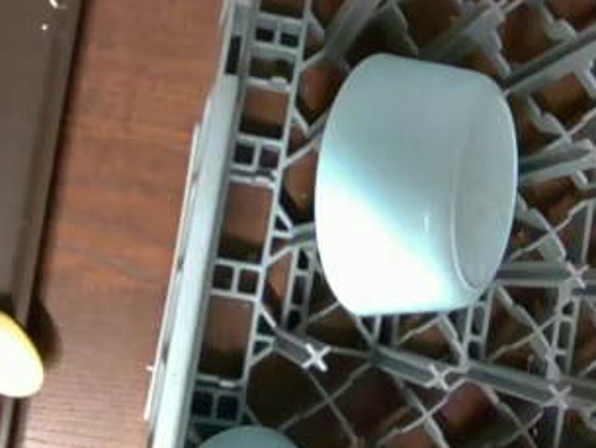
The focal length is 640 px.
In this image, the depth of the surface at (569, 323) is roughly 0.362 m.
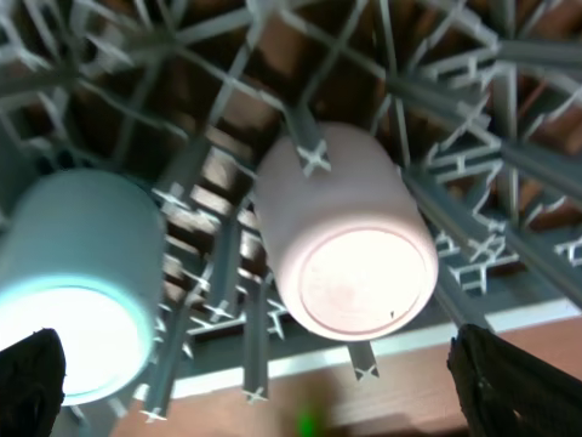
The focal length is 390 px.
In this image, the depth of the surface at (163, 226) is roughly 0.180 m.
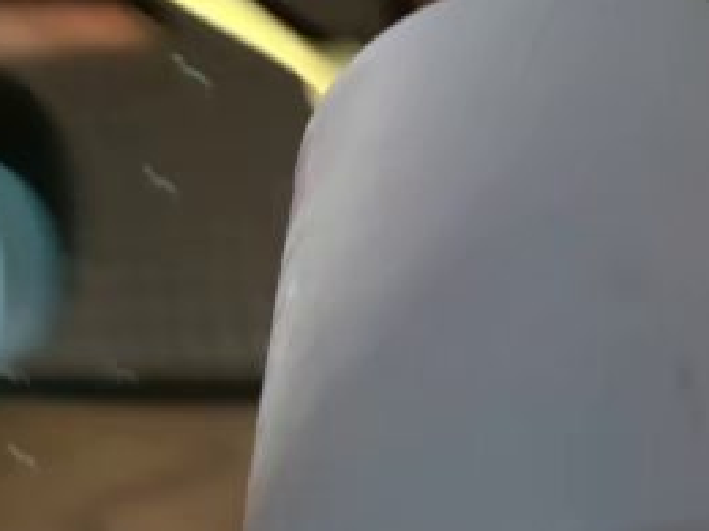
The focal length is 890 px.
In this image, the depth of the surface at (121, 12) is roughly 0.406 m.
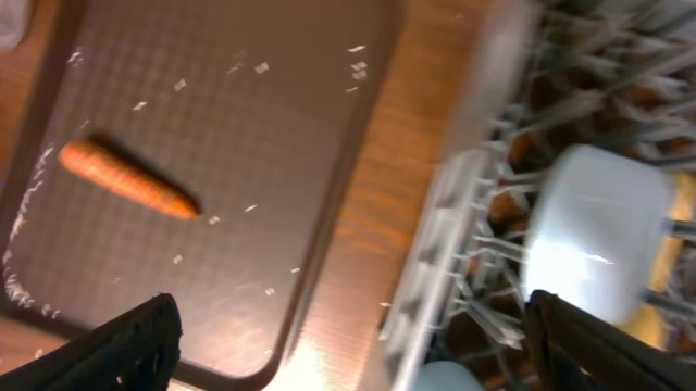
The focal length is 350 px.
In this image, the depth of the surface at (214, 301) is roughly 0.319 m.
